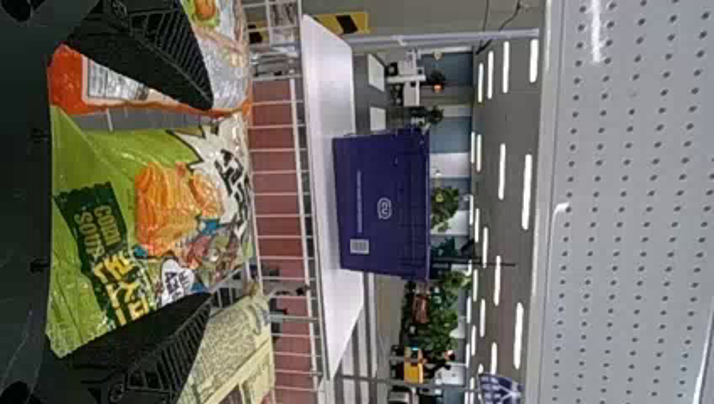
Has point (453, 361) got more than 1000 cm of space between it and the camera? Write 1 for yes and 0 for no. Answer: 0
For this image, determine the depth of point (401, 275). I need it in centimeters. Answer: 131.6 cm
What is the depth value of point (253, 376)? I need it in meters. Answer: 0.367 m
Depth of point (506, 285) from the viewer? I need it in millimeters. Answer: 6839 mm
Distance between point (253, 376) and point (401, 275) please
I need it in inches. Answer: 39.0 in
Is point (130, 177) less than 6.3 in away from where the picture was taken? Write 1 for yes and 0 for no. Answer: 0
